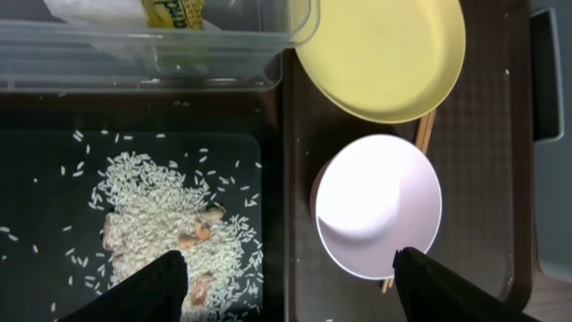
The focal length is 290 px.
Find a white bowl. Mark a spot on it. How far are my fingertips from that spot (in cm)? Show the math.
Where the fingertips would meet: at (285, 264), depth ≈ 9.5 cm
White bowl: at (375, 206), depth ≈ 28.7 cm
Forward = object depth − fingertip depth = 28.7 − 9.5 = 19.2 cm
Right of the fingertips ≈ 8.7 cm
Down from the fingertips ≈ 1.0 cm
Distance = √(forward² + right² + down²) = √(19.2² + 8.7² + 1.0²) = 21.1 cm
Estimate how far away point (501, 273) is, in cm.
33.3
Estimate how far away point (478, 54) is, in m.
0.327
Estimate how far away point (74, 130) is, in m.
0.217
